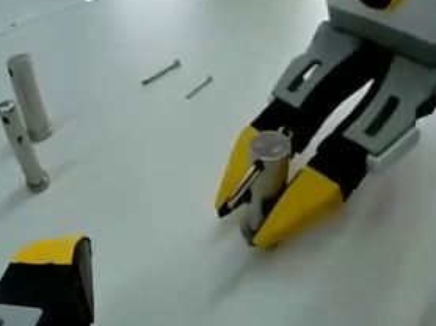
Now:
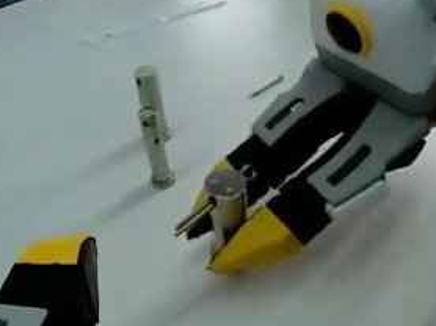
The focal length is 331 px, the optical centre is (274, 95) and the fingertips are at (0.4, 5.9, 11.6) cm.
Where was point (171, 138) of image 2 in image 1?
[53, 133]
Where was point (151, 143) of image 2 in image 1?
[15, 143]
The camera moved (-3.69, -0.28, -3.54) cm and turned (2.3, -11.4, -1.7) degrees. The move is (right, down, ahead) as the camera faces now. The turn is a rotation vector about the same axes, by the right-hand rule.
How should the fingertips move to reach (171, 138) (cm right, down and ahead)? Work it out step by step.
In image 1: (53, 133)
Lens distortion: too large to triangulate
Estimated depth ~ 27.8 cm
Right of the camera ~ -8.9 cm
Down from the camera ~ 3.8 cm
Offset = (right, down, depth) - fingertips = (-8.9, 3.8, 27.8) - (0.4, 5.9, 11.6) = (-9.3, -2.1, 16.2) cm
Between the fingers? no
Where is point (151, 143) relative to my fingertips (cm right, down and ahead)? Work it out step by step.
In image 1: (15, 143)
Lens distortion: too large to triangulate
Estimated depth ~ 20.8 cm
Right of the camera ~ -8.2 cm
Down from the camera ~ 3.2 cm
Offset = (right, down, depth) - fingertips = (-8.2, 3.2, 20.8) - (0.4, 5.9, 11.6) = (-8.6, -2.7, 9.2) cm
Between the fingers? no
